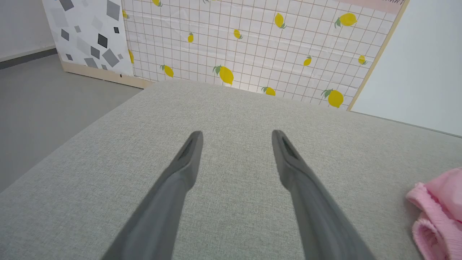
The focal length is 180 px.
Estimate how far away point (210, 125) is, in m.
0.305
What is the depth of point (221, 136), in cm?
28.2
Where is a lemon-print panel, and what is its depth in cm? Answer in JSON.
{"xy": [253, 46], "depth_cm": 84.8}
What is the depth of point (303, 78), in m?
0.878
